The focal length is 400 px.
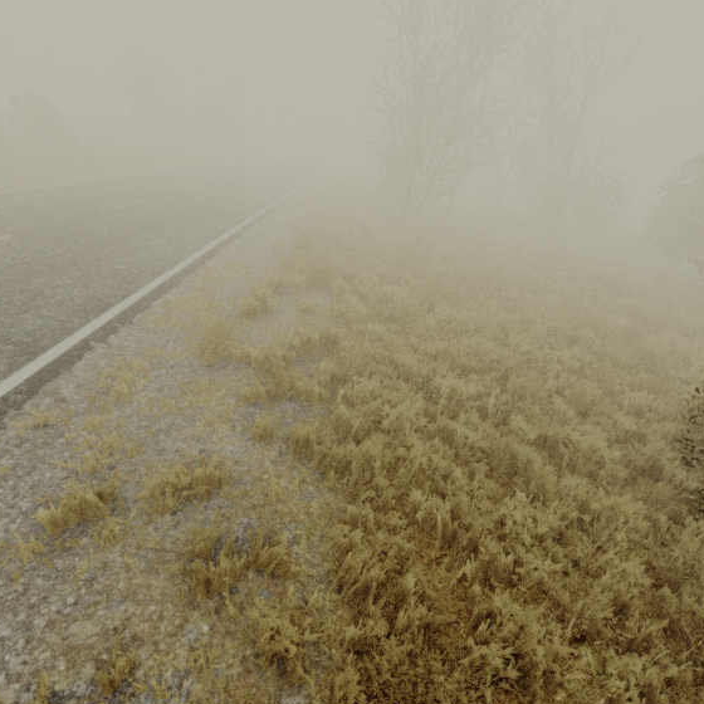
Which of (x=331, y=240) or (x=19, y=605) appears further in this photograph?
(x=331, y=240)

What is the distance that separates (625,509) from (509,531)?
4.08 feet

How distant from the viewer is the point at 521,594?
3667 millimetres

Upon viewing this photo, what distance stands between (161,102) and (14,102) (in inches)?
676

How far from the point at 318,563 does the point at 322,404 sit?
2.36m

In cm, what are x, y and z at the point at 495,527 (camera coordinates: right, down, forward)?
(138, 167, 382)

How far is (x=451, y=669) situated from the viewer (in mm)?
2803

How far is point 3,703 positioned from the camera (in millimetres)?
2475

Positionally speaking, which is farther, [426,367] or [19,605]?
[426,367]

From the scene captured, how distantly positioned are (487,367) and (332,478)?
425cm

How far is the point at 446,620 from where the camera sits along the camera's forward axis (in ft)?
9.96

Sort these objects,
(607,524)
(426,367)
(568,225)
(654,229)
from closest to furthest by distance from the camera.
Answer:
1. (607,524)
2. (426,367)
3. (654,229)
4. (568,225)

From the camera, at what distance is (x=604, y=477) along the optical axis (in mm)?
4980

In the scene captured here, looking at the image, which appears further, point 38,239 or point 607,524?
point 38,239

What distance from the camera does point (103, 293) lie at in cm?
727

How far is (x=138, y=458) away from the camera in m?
4.27

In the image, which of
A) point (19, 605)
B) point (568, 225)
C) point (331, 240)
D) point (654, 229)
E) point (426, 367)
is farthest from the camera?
point (568, 225)

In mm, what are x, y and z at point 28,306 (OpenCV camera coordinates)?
(-4993, -717, 6399)
